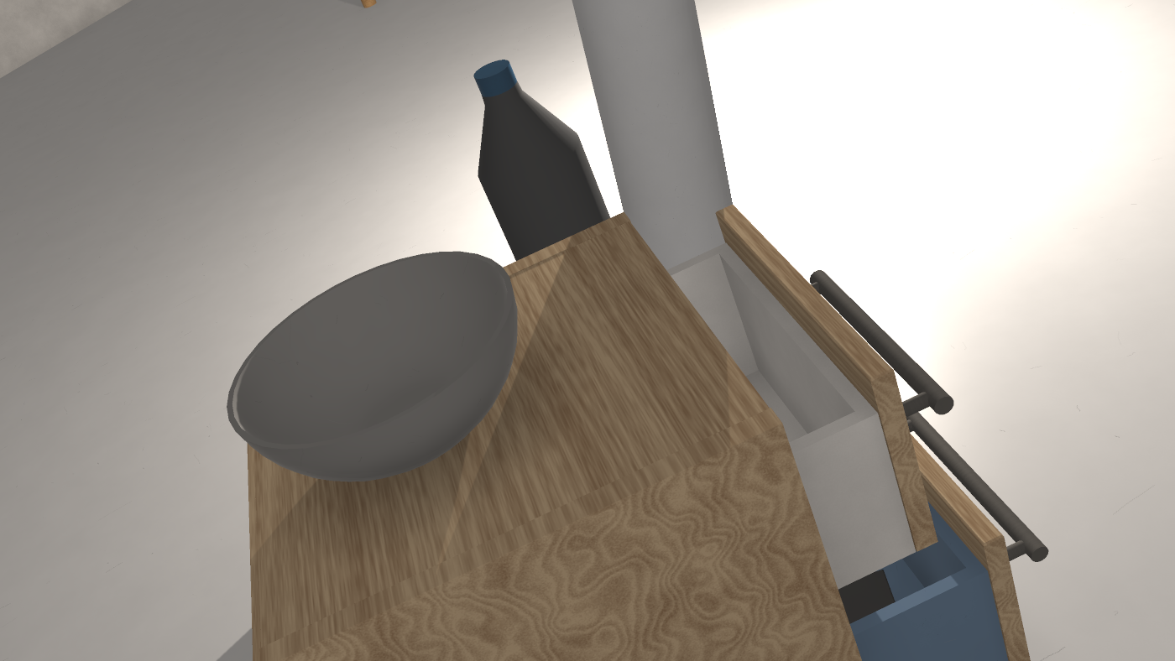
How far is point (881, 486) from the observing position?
57.6 centimetres

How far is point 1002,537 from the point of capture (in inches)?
24.14

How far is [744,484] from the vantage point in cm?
52.3

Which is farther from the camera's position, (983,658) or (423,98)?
(423,98)

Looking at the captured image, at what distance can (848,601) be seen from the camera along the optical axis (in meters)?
0.72

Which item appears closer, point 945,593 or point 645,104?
point 945,593

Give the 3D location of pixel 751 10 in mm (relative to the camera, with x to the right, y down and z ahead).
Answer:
(233, -455, 1672)

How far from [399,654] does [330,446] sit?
96mm

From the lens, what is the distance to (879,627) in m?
0.62

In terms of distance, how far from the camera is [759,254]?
0.66 meters

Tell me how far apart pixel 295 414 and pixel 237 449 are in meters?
0.62

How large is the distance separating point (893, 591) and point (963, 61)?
0.78 m

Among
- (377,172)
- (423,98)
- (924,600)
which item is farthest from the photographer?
(423,98)

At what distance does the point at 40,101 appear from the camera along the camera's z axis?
8.943 ft

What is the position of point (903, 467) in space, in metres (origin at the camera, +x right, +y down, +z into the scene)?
(0.154, 0.067, 0.571)

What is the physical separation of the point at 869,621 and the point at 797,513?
12.3 centimetres

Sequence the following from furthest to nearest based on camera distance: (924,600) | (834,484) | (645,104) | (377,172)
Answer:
1. (377,172)
2. (645,104)
3. (924,600)
4. (834,484)

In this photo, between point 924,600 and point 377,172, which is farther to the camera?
point 377,172

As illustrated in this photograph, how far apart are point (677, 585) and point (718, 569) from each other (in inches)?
0.80

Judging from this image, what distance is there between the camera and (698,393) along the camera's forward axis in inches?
21.65

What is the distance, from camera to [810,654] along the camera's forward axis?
58.8cm

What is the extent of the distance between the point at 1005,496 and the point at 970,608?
19.1 centimetres

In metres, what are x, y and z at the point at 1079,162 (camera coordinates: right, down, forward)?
(0.458, -0.157, 1.093)
